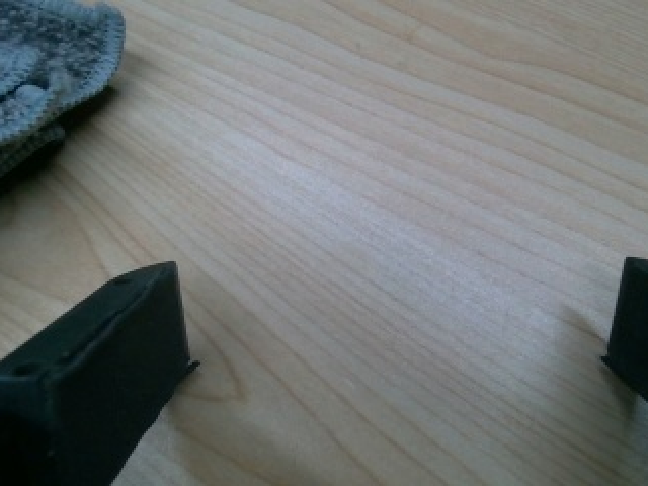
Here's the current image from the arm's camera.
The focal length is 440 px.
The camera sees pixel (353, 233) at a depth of 11 cm.
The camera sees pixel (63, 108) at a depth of 12 cm.
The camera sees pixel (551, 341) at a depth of 10 cm.
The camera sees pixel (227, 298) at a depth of 11 cm.
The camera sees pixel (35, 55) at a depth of 12 cm.
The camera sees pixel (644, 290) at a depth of 7 cm.
